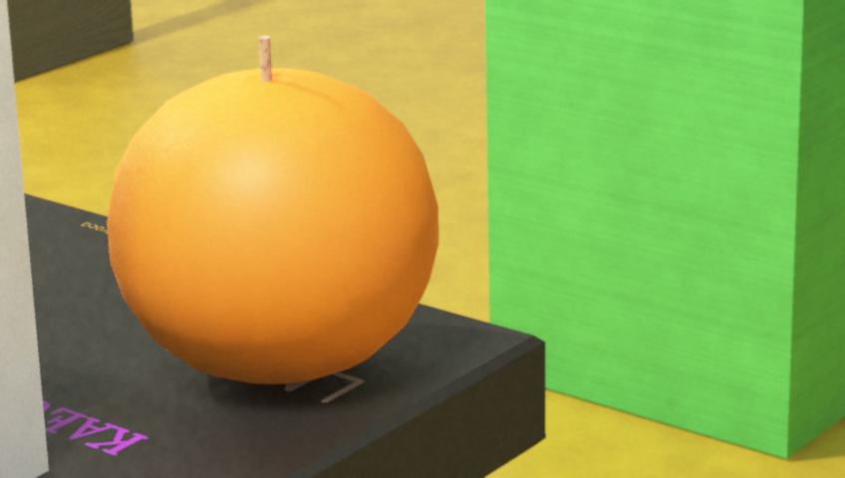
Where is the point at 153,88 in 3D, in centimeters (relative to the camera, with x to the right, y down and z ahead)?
(-35.3, -19.8, 312.9)

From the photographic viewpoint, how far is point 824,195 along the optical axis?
2.03 m

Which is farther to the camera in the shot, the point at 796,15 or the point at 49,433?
the point at 796,15

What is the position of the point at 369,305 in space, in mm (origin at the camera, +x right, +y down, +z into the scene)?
(-12, 15, 528)

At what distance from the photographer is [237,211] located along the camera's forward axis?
51.5 cm

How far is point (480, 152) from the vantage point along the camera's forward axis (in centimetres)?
285.8

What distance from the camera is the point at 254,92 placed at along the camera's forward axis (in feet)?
1.75

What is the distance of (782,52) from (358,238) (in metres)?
1.47

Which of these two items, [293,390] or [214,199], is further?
[293,390]

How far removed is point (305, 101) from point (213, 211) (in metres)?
0.04

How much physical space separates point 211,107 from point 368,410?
0.08 metres

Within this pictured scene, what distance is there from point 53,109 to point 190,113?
2.56 m

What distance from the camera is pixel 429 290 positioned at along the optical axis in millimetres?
2460

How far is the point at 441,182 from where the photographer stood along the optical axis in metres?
2.76

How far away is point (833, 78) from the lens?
199.5 cm

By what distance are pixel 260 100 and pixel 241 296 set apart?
4.5cm

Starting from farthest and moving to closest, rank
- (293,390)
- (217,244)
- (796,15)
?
(796,15)
(293,390)
(217,244)

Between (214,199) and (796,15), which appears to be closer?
(214,199)

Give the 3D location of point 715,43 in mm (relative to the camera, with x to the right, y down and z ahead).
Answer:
(245, -164, 1989)

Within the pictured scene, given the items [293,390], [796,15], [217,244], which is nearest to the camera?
[217,244]

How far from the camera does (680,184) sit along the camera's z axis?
80.94 inches

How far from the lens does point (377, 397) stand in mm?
547

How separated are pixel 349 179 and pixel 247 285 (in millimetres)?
32
